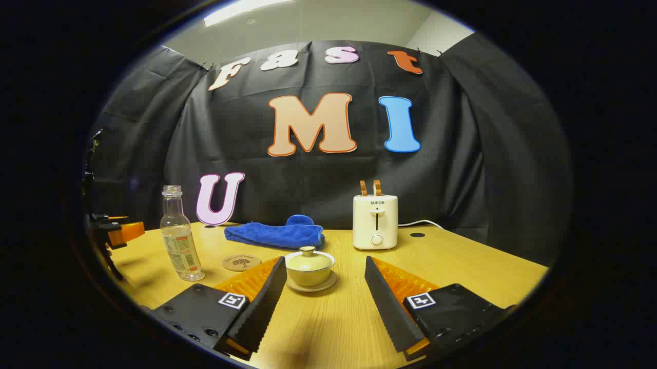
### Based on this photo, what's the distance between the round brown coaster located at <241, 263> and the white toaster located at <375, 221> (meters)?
I'd say 0.363 meters.

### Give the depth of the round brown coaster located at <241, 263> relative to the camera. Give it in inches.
About 12.2 inches from the camera.

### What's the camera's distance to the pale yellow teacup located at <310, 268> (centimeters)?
Around 22.2 centimeters.

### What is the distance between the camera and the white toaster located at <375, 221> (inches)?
Somewhere near 16.6 inches.

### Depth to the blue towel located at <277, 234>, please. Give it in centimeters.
It's roughly 50.1 centimeters from the lens.

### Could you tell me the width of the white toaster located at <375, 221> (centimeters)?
12.5 centimeters or so.

